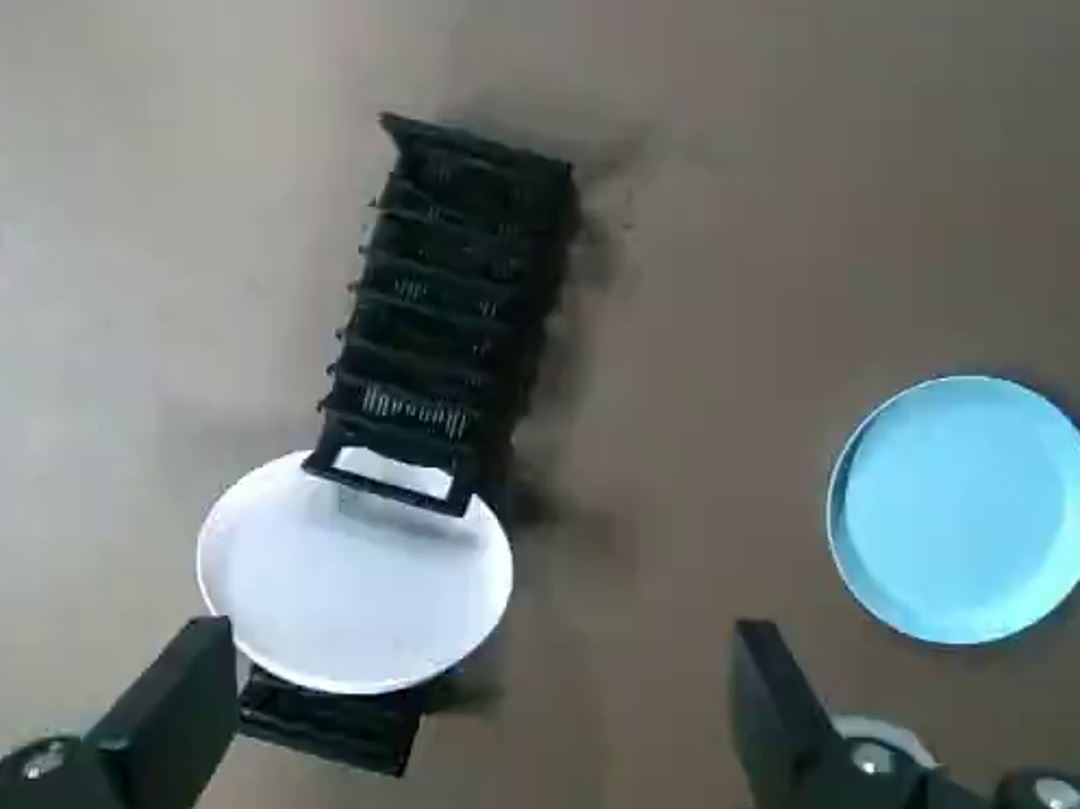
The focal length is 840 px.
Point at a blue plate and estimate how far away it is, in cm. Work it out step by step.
Position in the image: (963, 496)
Edge pixels: (965, 377), (965, 642)
Size in pixels = 642 - 377 = 265 px
Actual size: about 18.3 cm
Distance = focal length * actual size / size in pixels = 840 * 18.3 / 265 = 58.0 cm
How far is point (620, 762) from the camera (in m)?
0.599
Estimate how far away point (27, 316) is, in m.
0.588
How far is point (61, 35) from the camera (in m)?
0.575
